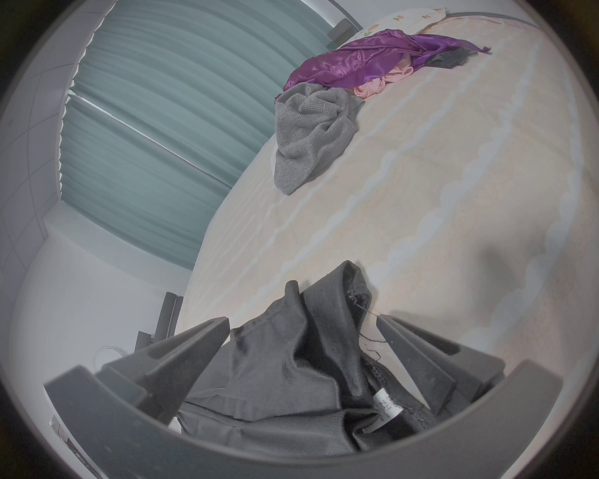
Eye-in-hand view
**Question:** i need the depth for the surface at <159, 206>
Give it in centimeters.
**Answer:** Depth: 146.9 cm.

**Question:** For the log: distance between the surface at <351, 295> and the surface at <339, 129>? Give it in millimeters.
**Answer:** 222 mm

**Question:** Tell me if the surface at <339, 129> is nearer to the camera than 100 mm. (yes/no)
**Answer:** no

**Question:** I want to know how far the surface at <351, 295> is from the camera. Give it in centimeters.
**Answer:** Maybe 10.6 cm.

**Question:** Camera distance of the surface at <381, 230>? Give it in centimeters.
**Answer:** The camera is 12.6 cm from the surface at <381, 230>.

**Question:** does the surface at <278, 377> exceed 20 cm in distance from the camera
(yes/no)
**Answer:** no

